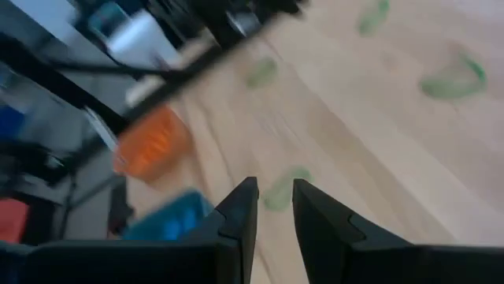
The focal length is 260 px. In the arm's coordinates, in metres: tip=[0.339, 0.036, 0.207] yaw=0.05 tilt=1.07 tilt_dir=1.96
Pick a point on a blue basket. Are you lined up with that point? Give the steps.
Blue basket: at (177, 217)
Where the gripper would land, going straight down: (373, 265)
Gap right in the image ≈ -0.246 m
Gap up in the image ≈ 0.079 m
Image right, in the arm's axes = (cos(yaw), sin(yaw)) = (cos(0.05), sin(0.05)) = (0.999, 0.050)
Image up, in the arm's axes = (-sin(yaw), cos(yaw)) = (-0.050, 0.999)
Move = gap right × image right + gap up × image up = -0.246 × (0.999, 0.050) + 0.079 × (-0.050, 0.999) = (-0.250, 0.067) m
Target = tip + move = (0.339, 0.036) + (-0.250, 0.067) = (0.089, 0.103) m
Length of the move = √((-0.250)² + 0.067²) = 0.259 m
Lined up (within 0.02 m)? 0.259 ≥ 0.02, so no
